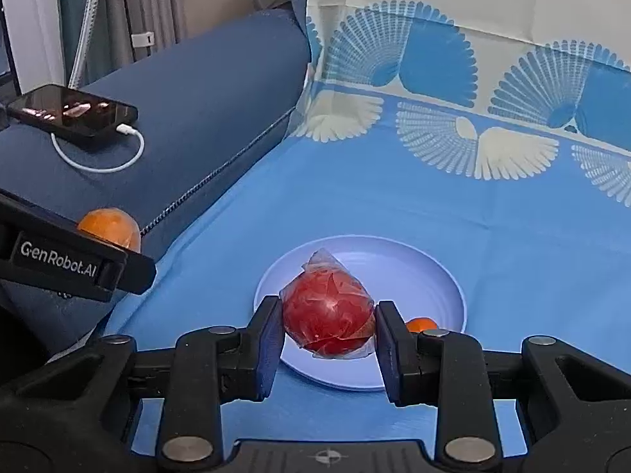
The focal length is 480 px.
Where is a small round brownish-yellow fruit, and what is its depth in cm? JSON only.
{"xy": [108, 223], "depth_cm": 21.5}
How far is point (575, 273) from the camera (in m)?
0.510
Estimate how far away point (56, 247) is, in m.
0.134
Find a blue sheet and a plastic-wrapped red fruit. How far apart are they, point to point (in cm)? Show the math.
Blue sheet: at (542, 252), depth ≈ 54.4 cm
Plastic-wrapped red fruit: at (328, 310), depth ≈ 13.5 cm
Offset in the image plane ≈ 26.1 cm
Depth offset = 54.4 - 13.5 = 40.9 cm
Total distance = √(offset in the image plane² + depth offset²) = √(26.1² + 40.9²) = 48.5 cm
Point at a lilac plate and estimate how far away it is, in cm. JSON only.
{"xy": [392, 270], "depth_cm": 51.4}
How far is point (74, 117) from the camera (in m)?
0.456
